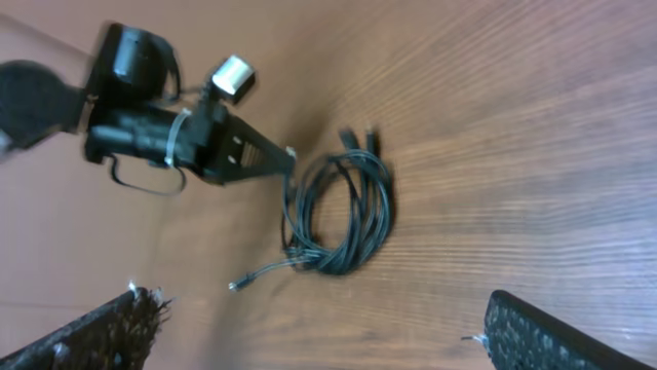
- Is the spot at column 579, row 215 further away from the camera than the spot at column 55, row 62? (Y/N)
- N
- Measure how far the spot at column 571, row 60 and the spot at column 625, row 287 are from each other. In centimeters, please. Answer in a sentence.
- Going straight from the spot at column 571, row 60 to the spot at column 625, row 287 covers 14.3cm.
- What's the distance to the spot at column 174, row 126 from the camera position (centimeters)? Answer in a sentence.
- From where the picture was taken, the spot at column 174, row 126 is about 31.8cm away.
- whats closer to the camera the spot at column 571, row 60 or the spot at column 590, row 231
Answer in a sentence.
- The nearer to the camera, of the spot at column 571, row 60 and the spot at column 590, row 231, is the spot at column 590, row 231.
